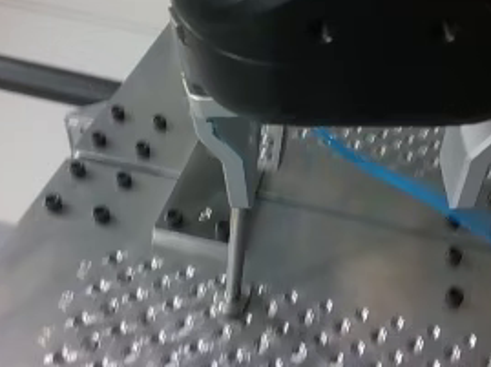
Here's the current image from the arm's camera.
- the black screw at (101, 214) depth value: 33.0 centimetres
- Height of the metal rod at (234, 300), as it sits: 5.9 centimetres
